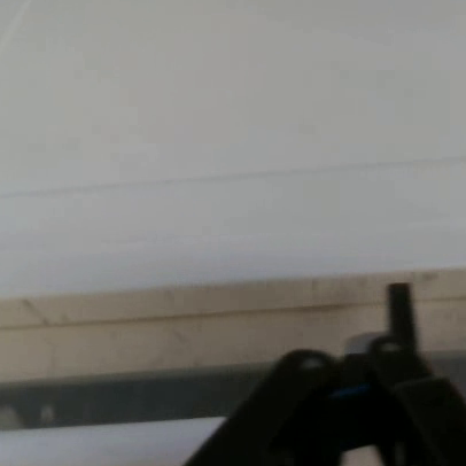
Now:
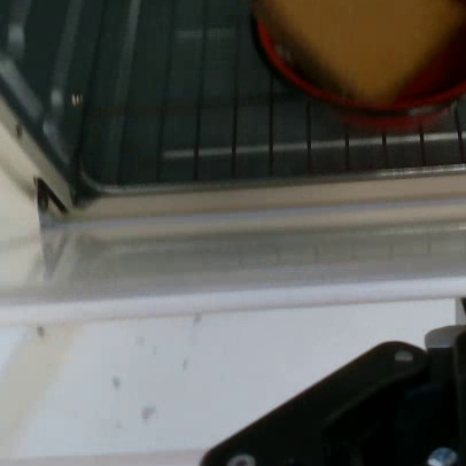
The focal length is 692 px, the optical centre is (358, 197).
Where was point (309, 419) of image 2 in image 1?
on the gripper
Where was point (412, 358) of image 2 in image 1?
on the gripper
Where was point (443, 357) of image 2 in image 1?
on the gripper
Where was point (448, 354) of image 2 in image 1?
on the gripper
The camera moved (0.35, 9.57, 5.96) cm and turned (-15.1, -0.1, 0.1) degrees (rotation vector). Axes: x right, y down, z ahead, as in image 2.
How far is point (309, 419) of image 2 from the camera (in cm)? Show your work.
Same point in image 1: it moves with the camera, so can't triangulate
Estimated depth ~ 11.3 cm
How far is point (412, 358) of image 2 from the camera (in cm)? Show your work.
Same point in image 1: it moves with the camera, so can't triangulate
Estimated depth ~ 13.3 cm
